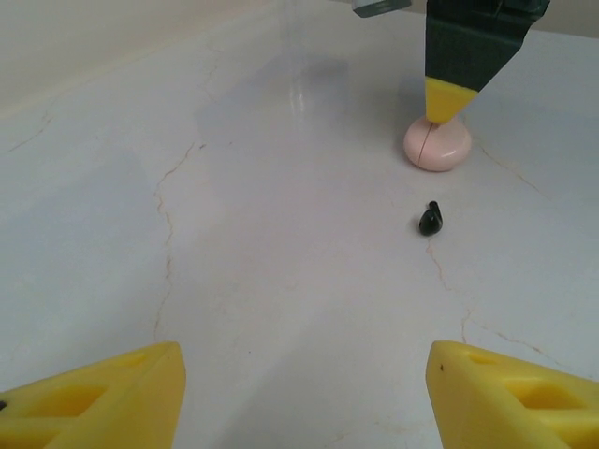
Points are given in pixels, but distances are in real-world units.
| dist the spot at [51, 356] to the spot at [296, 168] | 202 mm |
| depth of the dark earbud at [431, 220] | 234 mm |
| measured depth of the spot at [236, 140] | 331 mm |
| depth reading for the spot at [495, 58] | 224 mm |
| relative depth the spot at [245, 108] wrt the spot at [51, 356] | 175 mm |
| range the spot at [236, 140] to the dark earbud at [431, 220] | 186 mm |
